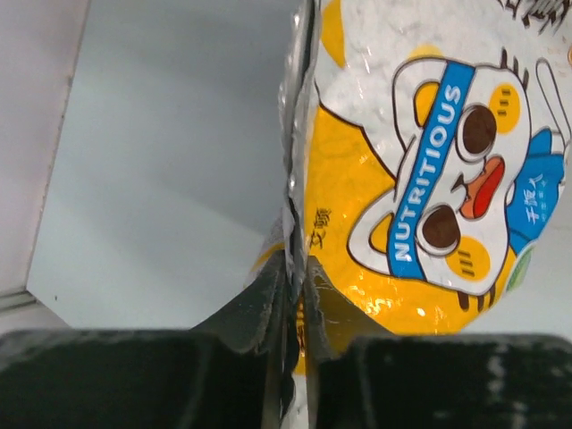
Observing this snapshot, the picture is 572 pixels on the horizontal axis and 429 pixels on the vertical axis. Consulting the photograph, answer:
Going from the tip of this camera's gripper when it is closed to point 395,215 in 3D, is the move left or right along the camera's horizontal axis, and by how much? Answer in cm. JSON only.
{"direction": "right", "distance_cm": 4.4}

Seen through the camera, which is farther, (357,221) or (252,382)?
(357,221)

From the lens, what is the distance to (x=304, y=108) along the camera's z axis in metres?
0.134

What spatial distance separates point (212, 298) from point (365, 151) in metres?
0.372

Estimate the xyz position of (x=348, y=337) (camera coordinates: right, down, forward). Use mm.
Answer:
(12, 24, 74)

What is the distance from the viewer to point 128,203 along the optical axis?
536 mm

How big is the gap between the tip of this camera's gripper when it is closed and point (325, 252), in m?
0.015

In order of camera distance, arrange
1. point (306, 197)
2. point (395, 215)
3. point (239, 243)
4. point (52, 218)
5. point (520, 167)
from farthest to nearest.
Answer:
point (52, 218) > point (239, 243) > point (520, 167) > point (395, 215) > point (306, 197)

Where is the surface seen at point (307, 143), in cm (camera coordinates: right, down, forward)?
(0.8, -2.5, 13.7)

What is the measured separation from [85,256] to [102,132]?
0.608 ft

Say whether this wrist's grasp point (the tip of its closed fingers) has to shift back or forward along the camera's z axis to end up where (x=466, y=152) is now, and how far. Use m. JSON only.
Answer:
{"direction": "forward", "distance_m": 0.021}

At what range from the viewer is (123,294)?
1.798ft

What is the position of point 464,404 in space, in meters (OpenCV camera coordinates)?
(0.014, 0.015, 0.030)

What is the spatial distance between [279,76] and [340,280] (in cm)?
31.5

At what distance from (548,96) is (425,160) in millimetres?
90

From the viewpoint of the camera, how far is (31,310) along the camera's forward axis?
66.5 centimetres

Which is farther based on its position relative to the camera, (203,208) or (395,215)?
(203,208)

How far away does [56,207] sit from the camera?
2.001ft

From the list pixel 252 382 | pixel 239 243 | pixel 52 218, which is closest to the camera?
pixel 252 382

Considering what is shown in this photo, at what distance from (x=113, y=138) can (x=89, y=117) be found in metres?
0.060

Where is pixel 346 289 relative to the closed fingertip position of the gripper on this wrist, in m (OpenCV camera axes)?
(0.023, 0.014, 0.013)

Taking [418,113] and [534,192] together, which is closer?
[418,113]

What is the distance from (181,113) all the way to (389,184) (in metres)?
0.386

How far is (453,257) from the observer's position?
17.8 cm

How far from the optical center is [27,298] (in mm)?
670

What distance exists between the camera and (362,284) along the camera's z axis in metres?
0.166

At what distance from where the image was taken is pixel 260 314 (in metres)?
0.088
